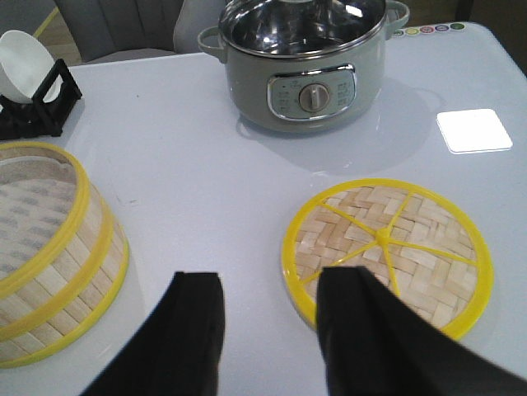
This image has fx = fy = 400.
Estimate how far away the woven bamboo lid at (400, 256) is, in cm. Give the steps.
Physical size ≈ 21.7 cm
Edge pixels: (283, 247), (490, 264)
Size in the image = √((490 − 283)² + (264 − 247)²) = 208 px
Distance from the camera = focal length × physical size ÷ size in the image = 400 × 21.7 ÷ 208 = 41.7 cm
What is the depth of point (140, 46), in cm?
152.2
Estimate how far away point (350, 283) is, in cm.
10.5
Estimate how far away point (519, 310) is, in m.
0.410
